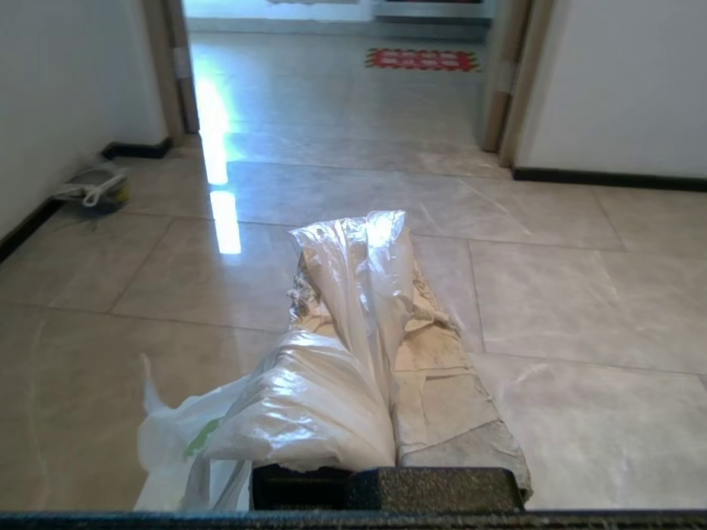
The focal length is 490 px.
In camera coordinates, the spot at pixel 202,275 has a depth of 1.19 metres.
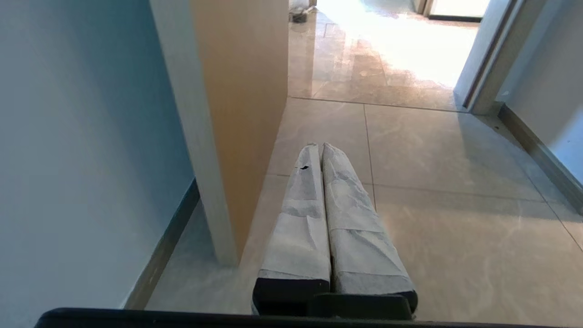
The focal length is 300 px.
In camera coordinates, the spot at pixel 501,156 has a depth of 1.26 metres.
